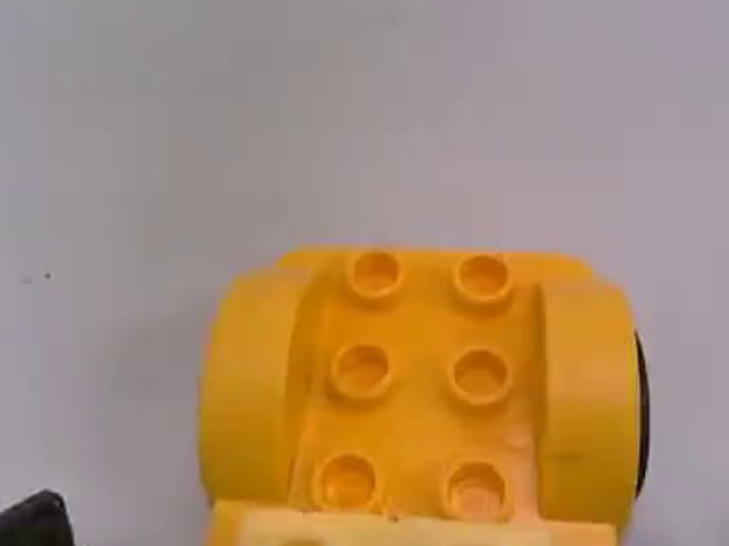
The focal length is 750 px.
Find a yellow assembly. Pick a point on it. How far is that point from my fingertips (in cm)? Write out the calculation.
Where the fingertips would meet: pixel (429, 529), depth ≈ 9.5 cm
Yellow assembly: pixel (423, 432), depth ≈ 9.8 cm
Ahead = object depth - fingertip depth = 9.8 - 9.5 = 0.3 cm
Right of the fingertips ≈ -0.1 cm
Down from the fingertips ≈ -1.2 cm
Distance = √(ahead² + right² + down²) = √(0.3² + (-0.1)² + (-1.2)²) = 1.2 cm
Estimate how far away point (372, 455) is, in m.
0.10
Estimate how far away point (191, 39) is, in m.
0.19
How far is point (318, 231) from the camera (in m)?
0.15
